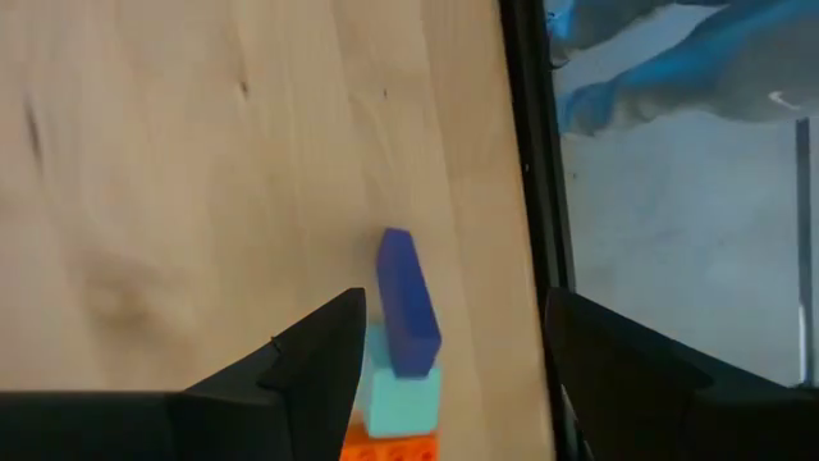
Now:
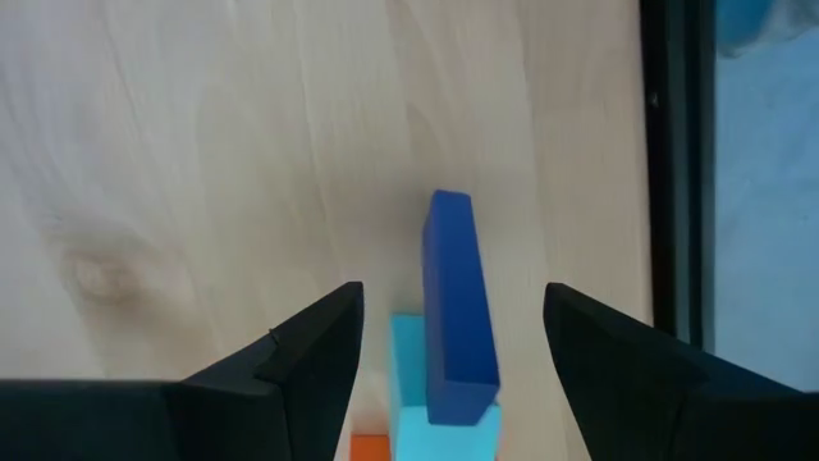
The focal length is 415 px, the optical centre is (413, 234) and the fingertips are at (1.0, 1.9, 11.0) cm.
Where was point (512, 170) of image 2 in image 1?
[437, 214]
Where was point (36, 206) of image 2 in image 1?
[64, 243]
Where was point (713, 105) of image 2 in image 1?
[562, 173]
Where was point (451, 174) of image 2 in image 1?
[395, 218]
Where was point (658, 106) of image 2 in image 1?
[530, 172]
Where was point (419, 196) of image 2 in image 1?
[372, 233]
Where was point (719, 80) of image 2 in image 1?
[565, 157]
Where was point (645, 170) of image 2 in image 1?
[525, 214]
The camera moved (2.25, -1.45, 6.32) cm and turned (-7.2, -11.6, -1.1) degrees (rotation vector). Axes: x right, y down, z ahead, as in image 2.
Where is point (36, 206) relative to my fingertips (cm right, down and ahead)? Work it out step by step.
In image 1: (64, 243)
Lens distortion: small
Without the rotation = (64, 243) rotated by (7.2, 11.6, 1.1) degrees = (187, 188)
Shift in x = 187 - 36 = 151 px
Pixels from centre = 187 - 413 = -226 px
Depth = (focal length · move right - pixels from centre · move ahead) / shift = (415 · 2.25 - (-226) · 6.32) / 151 = (933.75 - (-1428.32)) / 151 = 2362.07 / 151 = 15.6 cm
Right of the camera ≈ -14.4 cm
Down from the camera ≈ -1.1 cm
Offset = (right, down, depth) - fingertips = (-14.4, -1.1, 15.6) - (1.0, 1.9, 11.0) = (-15.4, -3.0, 4.6) cm
Would the fingertips close on that exact spot? no
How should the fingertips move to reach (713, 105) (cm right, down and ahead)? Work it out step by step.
In image 1: (562, 173)
Lens distortion: small
Without the rotation = (562, 173) rotated by (7.2, 11.6, 1.1) degrees = (674, 113)
Shift in x = 674 - 713 = -39 px
Pixels from centre = 674 - 413 = 261 px
Depth = (focal length · move right - pixels from centre · move ahead) / shift = (415 · 2.25 - 261 · 6.32) / (-39) = (933.75 - 1649.52) / (-39) = -715.77 / (-39) = 18.4 cm
Right of the camera ≈ 13.5 cm
Down from the camera ≈ -5.8 cm
Offset = (right, down, depth) - fingertips = (13.5, -5.8, 18.4) - (1.0, 1.9, 11.0) = (12.5, -7.7, 7.4) cm
Would the fingertips close on that exact spot? no
